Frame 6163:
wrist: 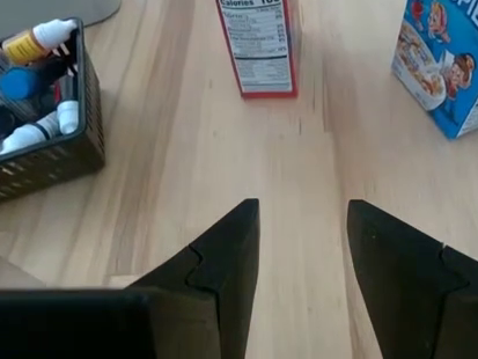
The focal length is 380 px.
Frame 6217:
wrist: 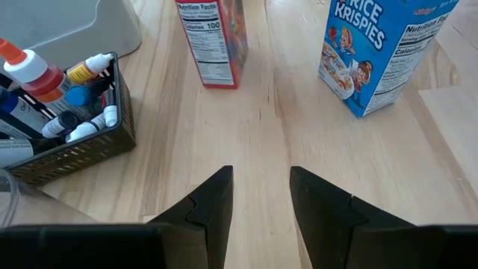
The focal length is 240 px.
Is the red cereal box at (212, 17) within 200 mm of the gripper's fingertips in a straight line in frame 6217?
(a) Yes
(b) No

a

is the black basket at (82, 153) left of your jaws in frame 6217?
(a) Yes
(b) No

a

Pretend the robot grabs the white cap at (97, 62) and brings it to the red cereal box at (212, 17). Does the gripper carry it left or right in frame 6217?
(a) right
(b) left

a

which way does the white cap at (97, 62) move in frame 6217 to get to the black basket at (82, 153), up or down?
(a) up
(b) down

b

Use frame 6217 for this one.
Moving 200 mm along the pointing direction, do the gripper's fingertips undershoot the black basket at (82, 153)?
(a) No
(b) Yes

a

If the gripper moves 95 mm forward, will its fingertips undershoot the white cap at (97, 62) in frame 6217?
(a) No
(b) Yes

b

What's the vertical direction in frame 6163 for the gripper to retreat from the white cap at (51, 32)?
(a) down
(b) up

a

